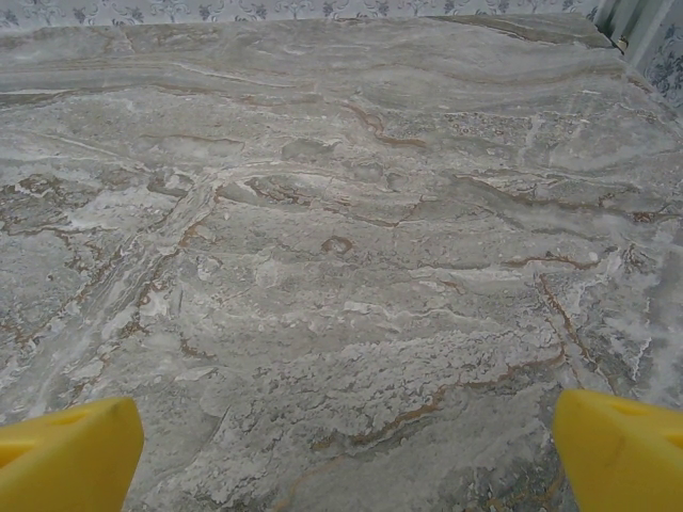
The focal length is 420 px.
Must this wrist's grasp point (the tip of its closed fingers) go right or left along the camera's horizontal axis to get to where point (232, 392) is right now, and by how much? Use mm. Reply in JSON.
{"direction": "left", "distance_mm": 44}

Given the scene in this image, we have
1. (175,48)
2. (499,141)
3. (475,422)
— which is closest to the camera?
(475,422)

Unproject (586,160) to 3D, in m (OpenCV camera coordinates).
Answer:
(0.145, -0.057, 0.246)

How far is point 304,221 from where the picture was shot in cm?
21.6

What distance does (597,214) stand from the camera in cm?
21.8

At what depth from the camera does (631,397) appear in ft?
0.52

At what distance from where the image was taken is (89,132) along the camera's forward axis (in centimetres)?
26.6

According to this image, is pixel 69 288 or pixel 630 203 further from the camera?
pixel 630 203

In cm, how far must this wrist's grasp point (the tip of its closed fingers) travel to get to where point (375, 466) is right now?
6.4

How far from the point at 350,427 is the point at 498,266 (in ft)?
0.34

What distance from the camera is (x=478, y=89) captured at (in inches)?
11.66

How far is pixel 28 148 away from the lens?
25.6cm

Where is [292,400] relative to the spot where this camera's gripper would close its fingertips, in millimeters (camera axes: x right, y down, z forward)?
(-20, 20, 65)

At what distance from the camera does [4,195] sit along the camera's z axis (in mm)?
229

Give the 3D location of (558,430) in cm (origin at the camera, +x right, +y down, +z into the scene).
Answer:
(4.9, 3.9, 9.3)

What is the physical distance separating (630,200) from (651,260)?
4.3 centimetres

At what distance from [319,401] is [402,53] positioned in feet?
0.92

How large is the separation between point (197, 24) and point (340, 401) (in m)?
0.36

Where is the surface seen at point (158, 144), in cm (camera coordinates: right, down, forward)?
(-11.5, -7.0, 25.8)

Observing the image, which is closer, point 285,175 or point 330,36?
point 285,175

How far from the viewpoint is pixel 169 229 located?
213 mm

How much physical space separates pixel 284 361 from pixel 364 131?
0.524 feet

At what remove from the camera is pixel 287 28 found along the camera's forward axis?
0.36m

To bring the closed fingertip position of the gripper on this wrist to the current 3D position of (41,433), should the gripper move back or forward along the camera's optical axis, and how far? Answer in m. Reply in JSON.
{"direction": "back", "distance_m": 0.019}

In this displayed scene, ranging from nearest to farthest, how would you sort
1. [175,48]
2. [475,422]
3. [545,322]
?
[475,422]
[545,322]
[175,48]

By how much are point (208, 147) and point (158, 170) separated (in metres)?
0.03

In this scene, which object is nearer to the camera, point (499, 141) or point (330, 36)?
point (499, 141)
